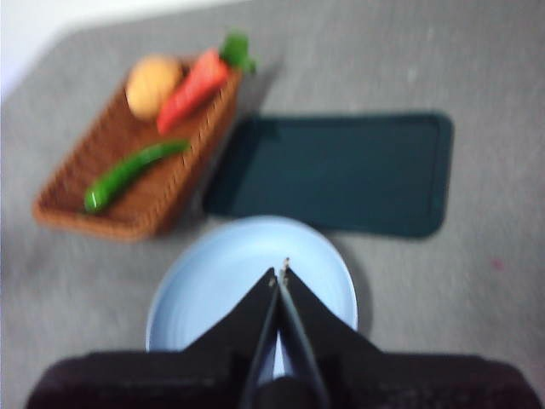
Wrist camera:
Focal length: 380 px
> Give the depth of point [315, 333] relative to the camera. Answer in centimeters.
8.6 centimeters from the camera.
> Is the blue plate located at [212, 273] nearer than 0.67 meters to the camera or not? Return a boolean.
true
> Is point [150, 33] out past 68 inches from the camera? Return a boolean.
false
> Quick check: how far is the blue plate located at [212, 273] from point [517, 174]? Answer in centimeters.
Best guess: 31.5 centimeters.
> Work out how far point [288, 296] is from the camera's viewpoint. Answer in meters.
Maybe 0.106 meters.
